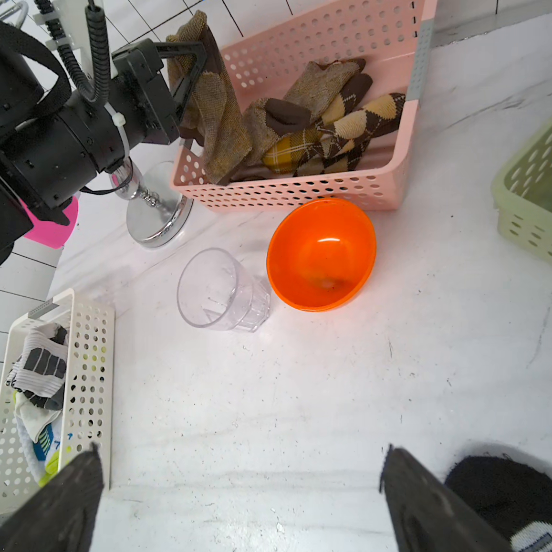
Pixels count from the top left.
Hooking the sock at (524, 504) and towing it leftward across the picture would take it which way, away from the centre or toward the centre?
Answer: toward the centre
If you covered the right half of this photo with your hand, would most of the sock at (524, 504) still be visible?
Answer: no
